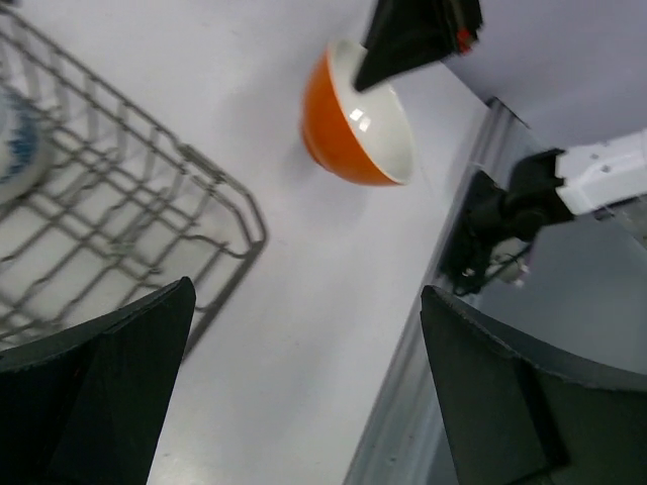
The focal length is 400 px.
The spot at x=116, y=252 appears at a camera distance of 34.9 centimetres.
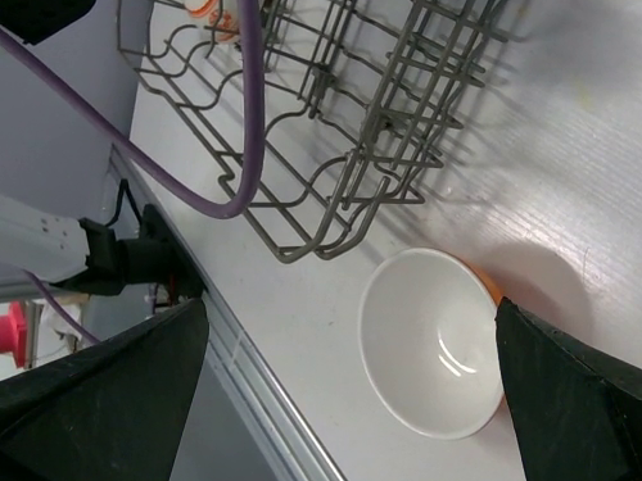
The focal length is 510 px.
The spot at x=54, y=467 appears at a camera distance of 8.2 centimetres.
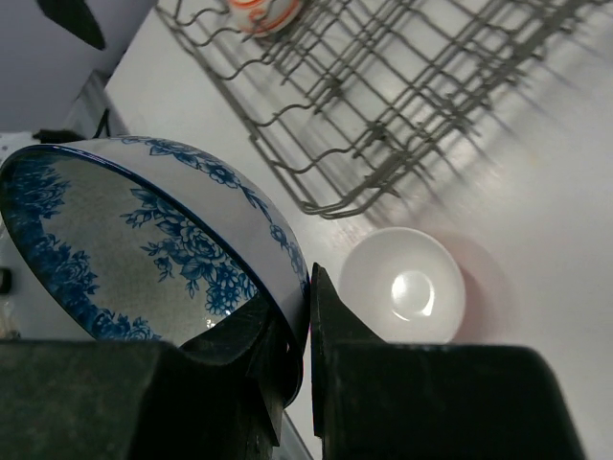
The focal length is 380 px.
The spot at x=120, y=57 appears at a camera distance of 75.8 centimetres.
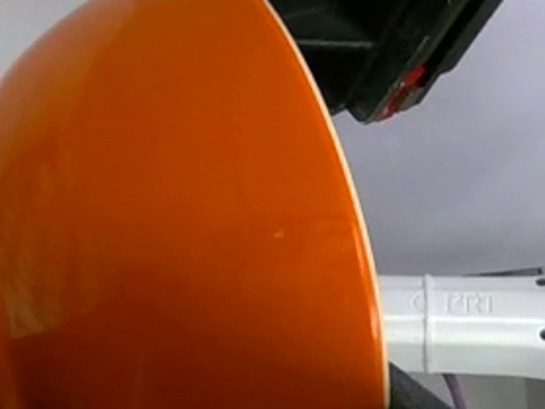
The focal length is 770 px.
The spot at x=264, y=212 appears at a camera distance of 10.5 centimetres.
